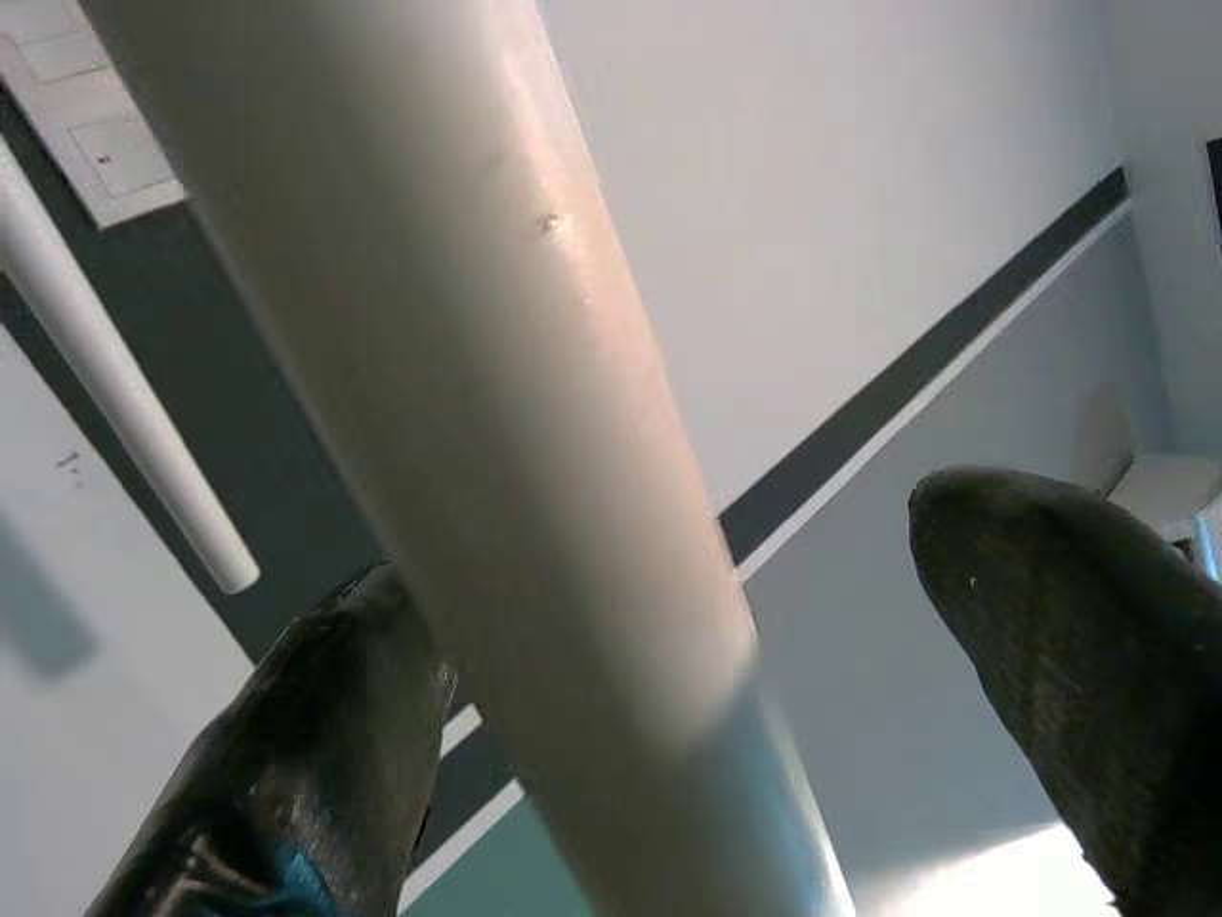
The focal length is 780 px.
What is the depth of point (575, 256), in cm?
6.5
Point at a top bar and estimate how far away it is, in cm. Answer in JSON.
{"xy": [478, 383], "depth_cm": 6.2}
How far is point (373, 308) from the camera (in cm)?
6.0
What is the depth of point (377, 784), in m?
0.071
